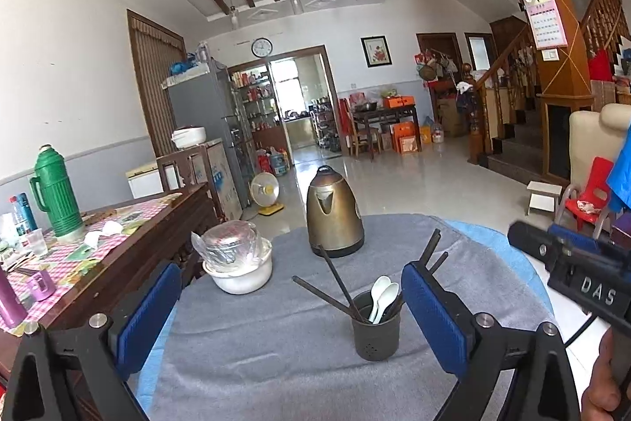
- Locate the grey cloth and estimate the distance from the camera (centimetres).
= [272, 369], 39.0 centimeters
- Find the brass-coloured electric kettle. Give the pixel, then the depth in centimetres.
= [334, 215], 67.4 centimeters
- Where in the image do you see a dark grey cylindrical utensil holder, and how far from the camera (in centimetres)?
= [376, 327], 32.9 centimeters
